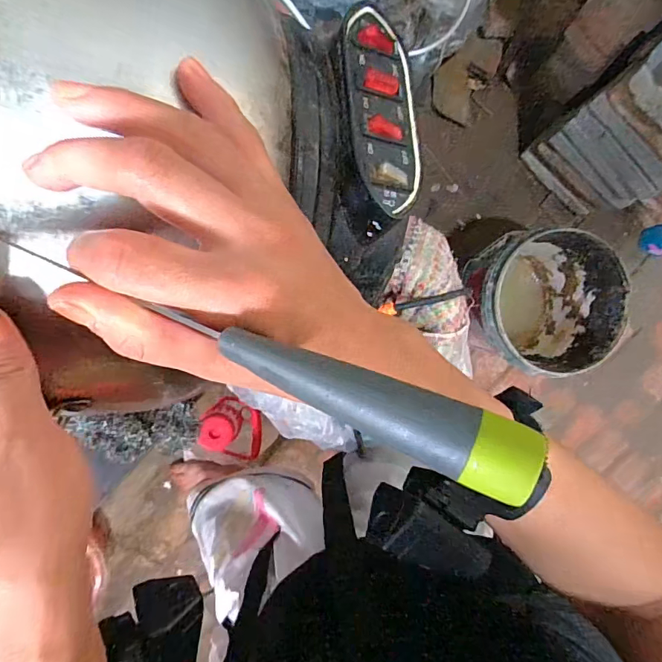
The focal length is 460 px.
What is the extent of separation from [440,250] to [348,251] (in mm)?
336

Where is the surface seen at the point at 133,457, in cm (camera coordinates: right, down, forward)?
(-19.3, 12.4, 46.5)

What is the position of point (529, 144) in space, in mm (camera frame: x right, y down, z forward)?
(527, -494, 1180)

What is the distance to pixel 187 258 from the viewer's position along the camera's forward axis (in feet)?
0.476

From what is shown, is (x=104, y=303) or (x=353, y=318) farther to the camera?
(x=353, y=318)

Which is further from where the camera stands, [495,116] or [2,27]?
[495,116]

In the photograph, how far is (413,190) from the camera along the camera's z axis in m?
0.266

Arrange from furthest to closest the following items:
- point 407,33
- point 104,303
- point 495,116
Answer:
point 495,116
point 407,33
point 104,303

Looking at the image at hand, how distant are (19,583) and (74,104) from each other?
168 millimetres

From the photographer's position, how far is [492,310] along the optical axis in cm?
90.0

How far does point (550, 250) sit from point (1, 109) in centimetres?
111.1

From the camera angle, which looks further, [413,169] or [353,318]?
[413,169]

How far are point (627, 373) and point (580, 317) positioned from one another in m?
0.400

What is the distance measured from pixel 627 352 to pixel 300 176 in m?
1.322

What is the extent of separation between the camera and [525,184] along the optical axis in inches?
47.03

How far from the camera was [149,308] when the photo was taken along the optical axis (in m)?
0.151

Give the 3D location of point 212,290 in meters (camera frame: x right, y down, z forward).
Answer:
(-0.036, -0.013, 0.145)

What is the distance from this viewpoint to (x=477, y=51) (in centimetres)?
111.4

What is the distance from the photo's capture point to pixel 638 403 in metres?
1.280

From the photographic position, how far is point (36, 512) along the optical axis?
0.564 feet

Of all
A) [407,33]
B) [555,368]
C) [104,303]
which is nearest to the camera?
[104,303]

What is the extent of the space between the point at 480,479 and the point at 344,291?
0.095m

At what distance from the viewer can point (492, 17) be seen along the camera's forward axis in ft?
3.466
